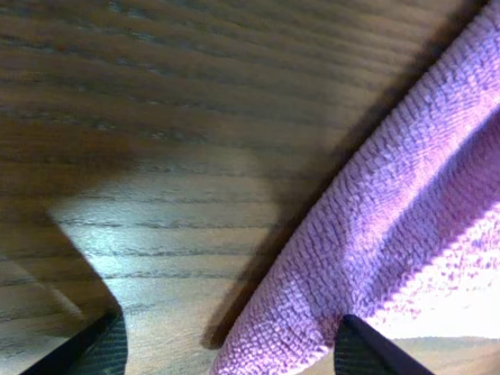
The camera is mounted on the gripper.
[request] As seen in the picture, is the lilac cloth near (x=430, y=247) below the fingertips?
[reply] no
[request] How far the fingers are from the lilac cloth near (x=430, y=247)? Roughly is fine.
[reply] around 7 cm
